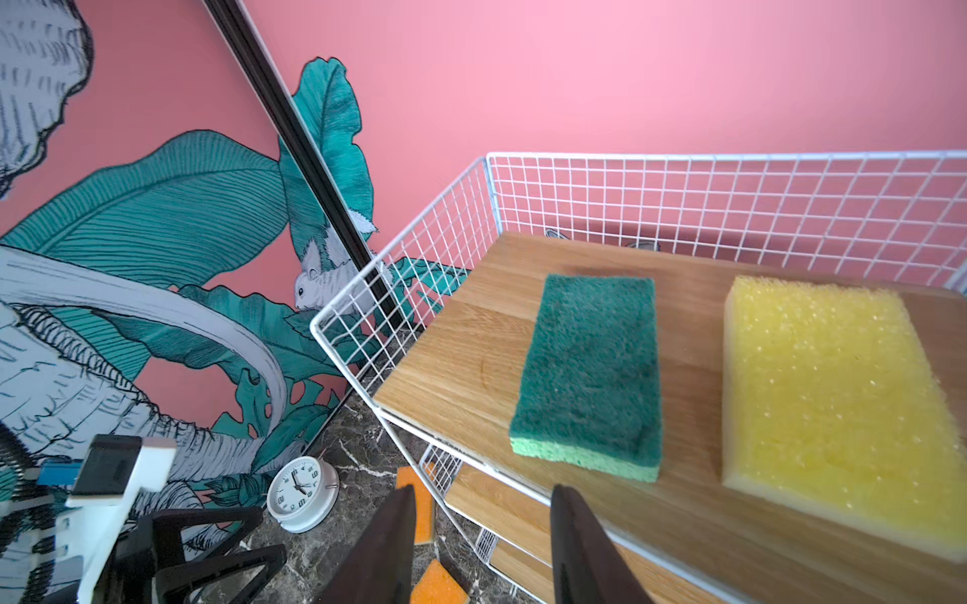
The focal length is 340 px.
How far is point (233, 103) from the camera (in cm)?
55.1
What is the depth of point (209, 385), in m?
0.583
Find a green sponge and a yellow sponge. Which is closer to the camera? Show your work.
Green sponge: pixel (589, 376), depth ~ 17.9 cm
Yellow sponge: pixel (817, 386), depth ~ 14.8 cm
Depths: 14.8 < 17.9
Closer to the camera: yellow sponge
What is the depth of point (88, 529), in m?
0.222
